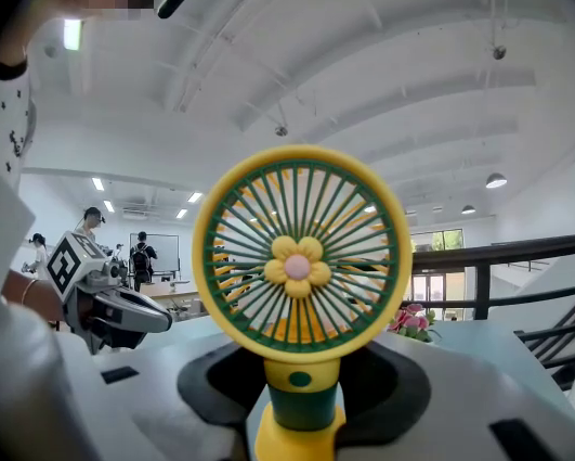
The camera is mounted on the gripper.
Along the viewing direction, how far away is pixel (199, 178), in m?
2.571 meters.
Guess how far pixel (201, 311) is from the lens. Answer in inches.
48.3 inches.
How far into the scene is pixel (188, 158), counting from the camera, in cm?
243.0 centimeters.
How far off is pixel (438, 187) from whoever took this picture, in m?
4.296 meters.
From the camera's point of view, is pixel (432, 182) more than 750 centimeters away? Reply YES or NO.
NO.
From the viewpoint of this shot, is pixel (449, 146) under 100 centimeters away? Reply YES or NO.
NO.
